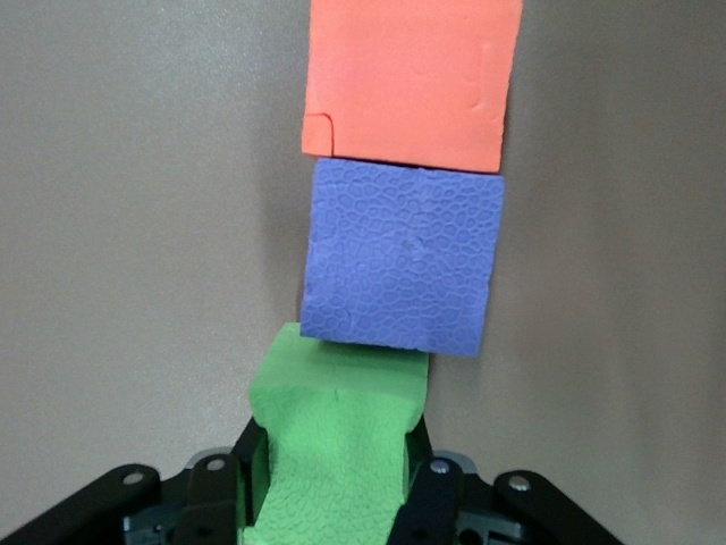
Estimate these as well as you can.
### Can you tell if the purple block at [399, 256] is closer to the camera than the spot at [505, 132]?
yes

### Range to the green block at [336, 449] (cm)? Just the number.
13.4

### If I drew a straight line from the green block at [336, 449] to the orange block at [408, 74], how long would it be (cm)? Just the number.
11.5

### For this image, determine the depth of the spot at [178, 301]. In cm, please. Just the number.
19.5

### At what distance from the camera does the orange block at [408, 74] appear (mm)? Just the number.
130

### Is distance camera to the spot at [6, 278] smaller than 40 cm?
yes

